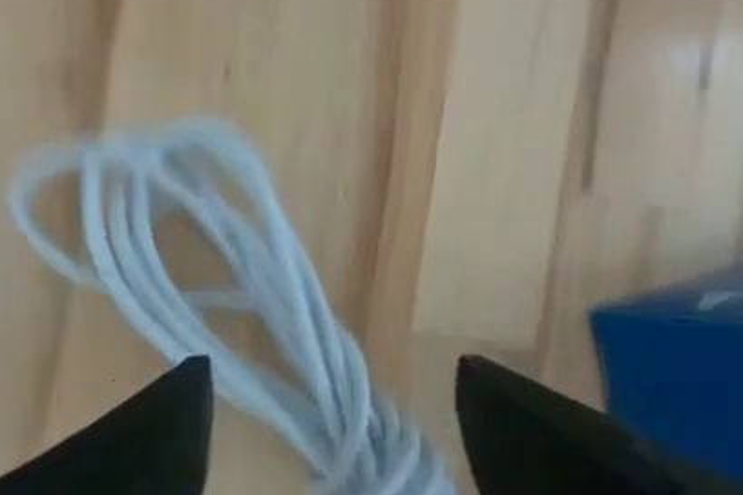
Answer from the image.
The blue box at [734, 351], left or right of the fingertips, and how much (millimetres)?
I'd say 96 millimetres to the right.
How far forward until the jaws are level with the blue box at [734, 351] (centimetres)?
Looks like 2.9 centimetres.
